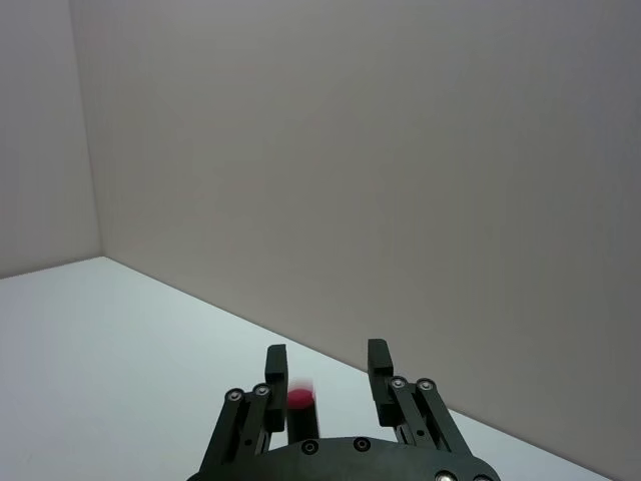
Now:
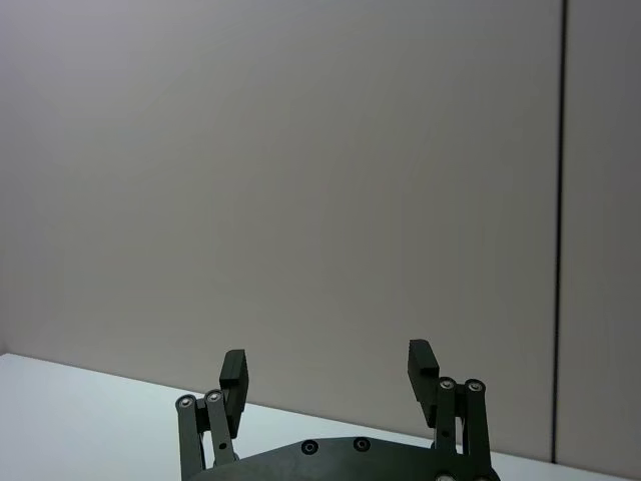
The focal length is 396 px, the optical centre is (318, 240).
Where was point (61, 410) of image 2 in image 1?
[144, 317]
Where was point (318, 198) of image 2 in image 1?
[471, 139]
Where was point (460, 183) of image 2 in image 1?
out of view
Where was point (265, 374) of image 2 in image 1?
[354, 330]
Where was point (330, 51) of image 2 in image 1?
out of view
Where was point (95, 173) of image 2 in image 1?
[215, 84]
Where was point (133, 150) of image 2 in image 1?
[260, 61]
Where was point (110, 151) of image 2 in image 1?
[235, 61]
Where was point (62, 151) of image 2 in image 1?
[186, 58]
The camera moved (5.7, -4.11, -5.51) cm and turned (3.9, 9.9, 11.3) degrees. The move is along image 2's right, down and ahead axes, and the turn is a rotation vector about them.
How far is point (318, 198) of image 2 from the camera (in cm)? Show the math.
Same point in image 1: (471, 139)
Lens distortion: small
Corrected for the turn = (471, 139) rotated by (-3.9, -9.9, -11.3) degrees = (377, 151)
Parallax in x = 377 - 318 = 59 px
Pixels from centre = 377 - 318 = 59 px
Depth = (focal length * move right - pixels from centre * move ahead) / parallax = (396 * 5.7 - 59 * (-5.51)) / 59 = (2257.2 - (-325.09)) / 59 = 2582.29 / 59 = 43.8 cm
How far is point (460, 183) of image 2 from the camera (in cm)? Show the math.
Same point in image 1: out of view, so can't triangulate
Depth by eye: about 37.4 cm
